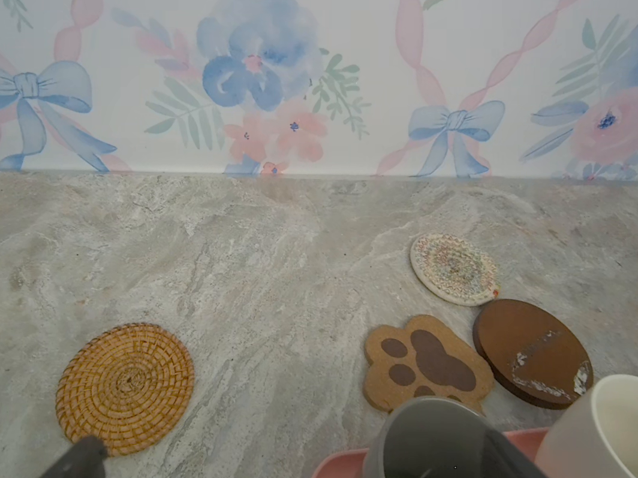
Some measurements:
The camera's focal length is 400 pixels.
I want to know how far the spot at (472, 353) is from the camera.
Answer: 0.402 meters.
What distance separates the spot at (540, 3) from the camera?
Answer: 0.507 meters.
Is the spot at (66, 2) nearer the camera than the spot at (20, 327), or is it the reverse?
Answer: The spot at (20, 327).
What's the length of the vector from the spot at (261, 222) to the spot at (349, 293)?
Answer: 0.134 meters.
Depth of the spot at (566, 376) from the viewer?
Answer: 0.396 meters.
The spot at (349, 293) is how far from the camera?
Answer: 0.433 meters.
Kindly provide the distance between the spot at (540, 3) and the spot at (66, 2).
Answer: 0.549 meters.
